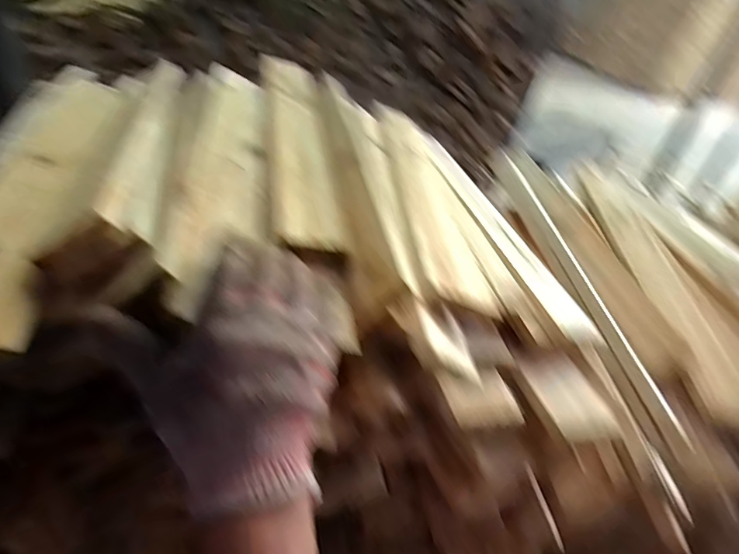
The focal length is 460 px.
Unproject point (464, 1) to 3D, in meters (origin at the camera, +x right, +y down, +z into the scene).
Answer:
(0.295, -0.855, 1.444)

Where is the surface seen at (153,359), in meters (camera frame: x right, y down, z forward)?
(-0.127, 0.049, 0.273)

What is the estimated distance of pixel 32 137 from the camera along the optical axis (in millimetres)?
494

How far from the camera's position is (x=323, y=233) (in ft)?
1.343

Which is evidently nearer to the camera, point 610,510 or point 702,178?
point 610,510

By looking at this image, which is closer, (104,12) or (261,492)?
(261,492)

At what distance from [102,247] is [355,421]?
22.6 centimetres

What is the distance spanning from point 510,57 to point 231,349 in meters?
1.578

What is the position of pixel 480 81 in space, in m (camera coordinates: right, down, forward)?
(0.381, -0.668, 1.591)

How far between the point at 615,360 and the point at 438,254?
0.219 meters

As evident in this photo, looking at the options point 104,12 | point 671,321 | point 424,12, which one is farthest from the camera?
point 424,12

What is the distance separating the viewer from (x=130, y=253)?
0.297 meters

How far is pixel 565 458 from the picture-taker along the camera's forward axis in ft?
1.436

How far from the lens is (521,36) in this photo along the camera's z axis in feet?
4.816

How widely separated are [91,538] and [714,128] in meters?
2.795

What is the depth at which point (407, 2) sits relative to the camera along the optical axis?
140.2cm

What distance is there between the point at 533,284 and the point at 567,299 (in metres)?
0.049

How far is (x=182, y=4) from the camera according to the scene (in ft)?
3.645

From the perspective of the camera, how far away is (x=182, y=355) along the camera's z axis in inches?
10.66

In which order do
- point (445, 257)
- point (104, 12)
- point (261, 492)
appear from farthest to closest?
point (104, 12)
point (445, 257)
point (261, 492)

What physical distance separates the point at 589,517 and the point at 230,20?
1445 mm

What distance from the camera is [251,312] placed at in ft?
0.945
